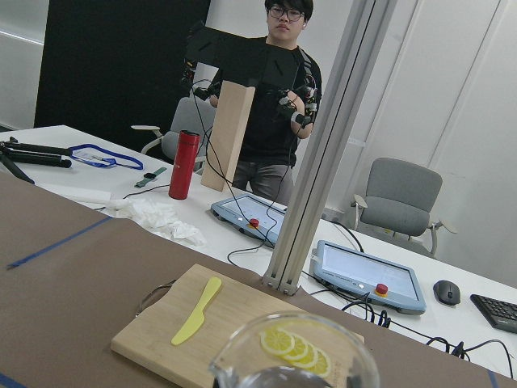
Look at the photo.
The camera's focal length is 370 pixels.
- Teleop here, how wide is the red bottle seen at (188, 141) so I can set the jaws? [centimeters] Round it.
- about 6 centimetres
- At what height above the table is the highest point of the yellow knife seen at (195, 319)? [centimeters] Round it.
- about 2 centimetres
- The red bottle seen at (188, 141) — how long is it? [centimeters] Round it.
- about 23 centimetres
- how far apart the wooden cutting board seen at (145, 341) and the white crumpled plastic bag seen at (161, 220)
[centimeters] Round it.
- about 56 centimetres
